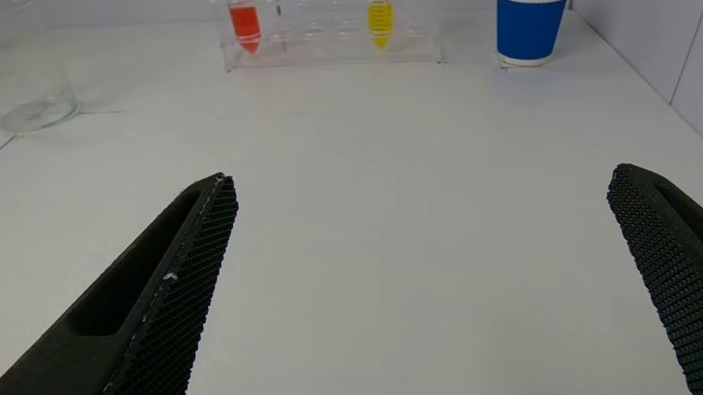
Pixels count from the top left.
Is the yellow tube seen at (381,17) in excess of 1200 mm from the lens? Answer yes or no.
no
Between point (97,225) and point (696,313), which is at greater depth? Use a full sentence.
Comparing point (696,313) and point (97,225), the more distant object is point (97,225).
please estimate depth for point (456,243)
(in millimetres) Use a full sentence.
Point (456,243) has a depth from the camera of 308 mm.
what depth is point (375,273) at
(in millimetres) Use a full sentence.
The camera's distance to point (375,273) comes out to 293 mm.
Along the viewing direction, how far away is point (496,113)? (in millimetres) Use a full sentence.
From where the picture was taken, point (496,113) is about 438 mm away.
Which of point (188,165) and point (702,339) is at the greater distance from the camera? Use a full sentence.
Of point (188,165) and point (702,339), the one farther from the camera is point (188,165).
